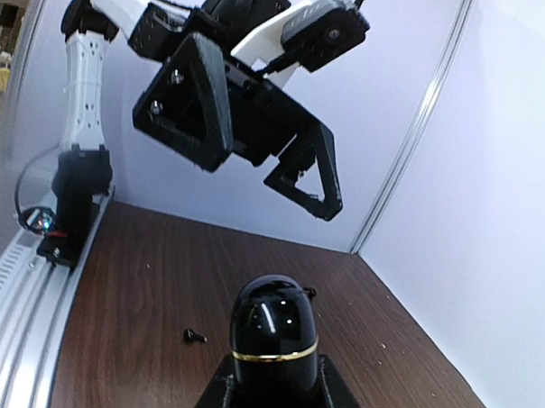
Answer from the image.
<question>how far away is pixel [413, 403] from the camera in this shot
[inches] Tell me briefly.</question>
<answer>Estimated at 15.3 inches.</answer>
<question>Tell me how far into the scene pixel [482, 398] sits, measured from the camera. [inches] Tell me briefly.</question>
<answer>About 17.4 inches.</answer>
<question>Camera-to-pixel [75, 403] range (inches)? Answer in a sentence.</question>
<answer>It's 8.5 inches away.</answer>
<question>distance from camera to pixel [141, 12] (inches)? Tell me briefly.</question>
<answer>Maybe 11.2 inches.</answer>
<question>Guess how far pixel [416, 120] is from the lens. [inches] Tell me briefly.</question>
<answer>Roughly 31.7 inches.</answer>
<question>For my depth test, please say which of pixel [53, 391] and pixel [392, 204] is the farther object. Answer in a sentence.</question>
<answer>That's pixel [392, 204].</answer>
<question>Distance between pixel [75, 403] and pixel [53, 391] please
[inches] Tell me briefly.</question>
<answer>Looks like 1.0 inches.</answer>
